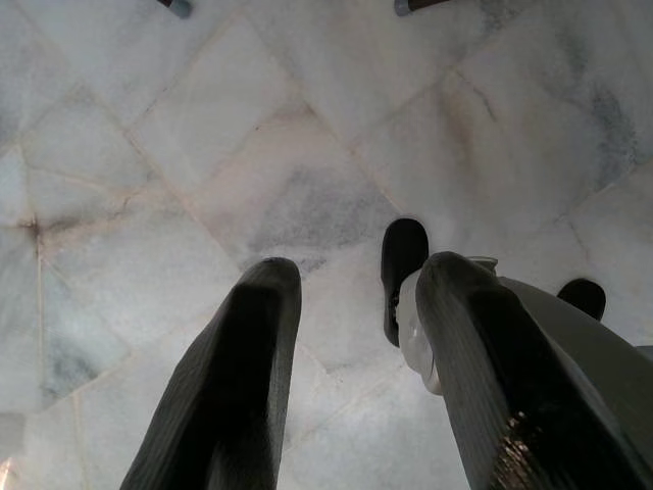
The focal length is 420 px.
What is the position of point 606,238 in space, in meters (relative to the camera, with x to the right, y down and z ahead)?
(0.425, -0.008, 0.633)

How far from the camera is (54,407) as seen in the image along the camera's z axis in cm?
70.1

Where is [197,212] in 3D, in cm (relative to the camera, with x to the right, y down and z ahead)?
(-21.0, -4.9, 66.1)

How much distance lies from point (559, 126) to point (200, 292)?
2.013 feet

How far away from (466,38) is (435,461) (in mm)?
665

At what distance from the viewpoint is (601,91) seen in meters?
0.62

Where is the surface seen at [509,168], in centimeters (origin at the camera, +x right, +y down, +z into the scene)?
(27.4, -11.4, 63.2)

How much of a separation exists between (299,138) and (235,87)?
5.00 inches

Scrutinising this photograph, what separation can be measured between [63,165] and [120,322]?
0.27m

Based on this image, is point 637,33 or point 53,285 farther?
point 53,285

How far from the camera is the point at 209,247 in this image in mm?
664

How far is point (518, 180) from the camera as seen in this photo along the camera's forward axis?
633 millimetres

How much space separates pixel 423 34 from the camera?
62.5cm

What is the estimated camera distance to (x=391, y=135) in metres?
0.64

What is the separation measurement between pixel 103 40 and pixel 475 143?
60.2 centimetres

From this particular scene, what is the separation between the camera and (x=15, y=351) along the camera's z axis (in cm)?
70.0

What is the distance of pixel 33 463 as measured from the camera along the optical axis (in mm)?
710

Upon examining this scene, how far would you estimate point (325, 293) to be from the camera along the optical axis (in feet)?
2.16

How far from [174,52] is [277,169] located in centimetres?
24.2
